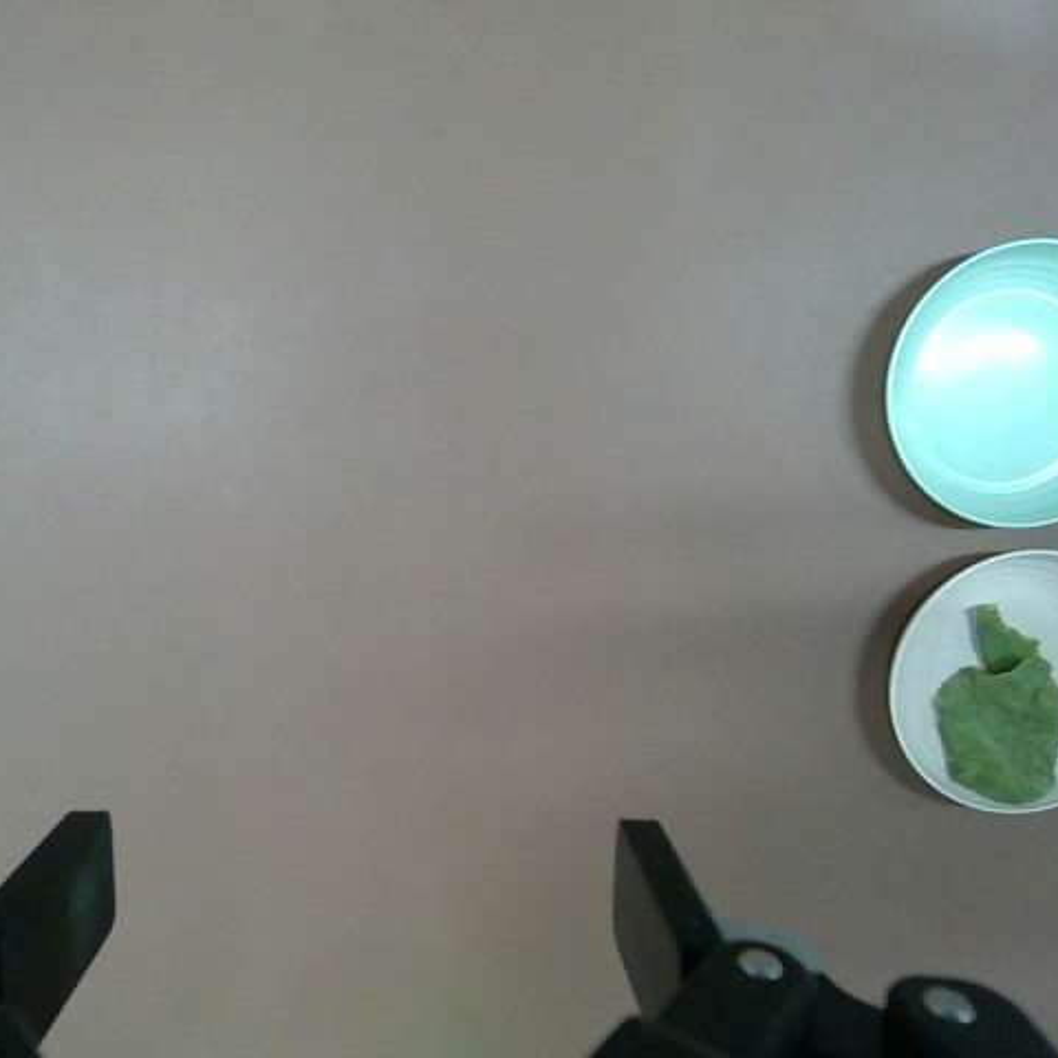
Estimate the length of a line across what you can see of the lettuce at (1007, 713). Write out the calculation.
Actual size ≈ 11.4 cm
Edge pixels: (971, 788), (1039, 649)
Size in pixels = √((1039 - 971)² + (788 - 649)²) = 155 px
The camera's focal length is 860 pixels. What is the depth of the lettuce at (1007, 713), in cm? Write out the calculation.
Distance from the camera = focal length · actual size / size in pixels = 860 · 11.4 / 155 = 63.3 cm
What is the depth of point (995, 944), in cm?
66.7
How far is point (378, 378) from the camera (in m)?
0.61
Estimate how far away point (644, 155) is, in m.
0.60
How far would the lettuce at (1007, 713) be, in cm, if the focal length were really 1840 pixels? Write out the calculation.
Distance from the camera = focal length · actual size / size in pixels = 1840 · 11.4 / 155 = 135.3 cm
